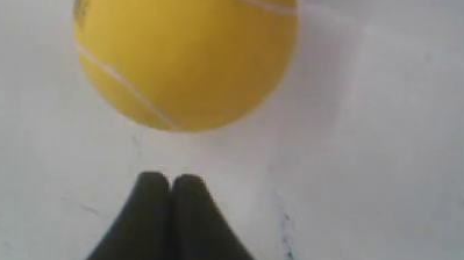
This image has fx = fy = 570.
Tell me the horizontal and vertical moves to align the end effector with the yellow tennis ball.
0.004 meters to the right / 0.037 meters up
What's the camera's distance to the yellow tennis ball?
0.125 meters
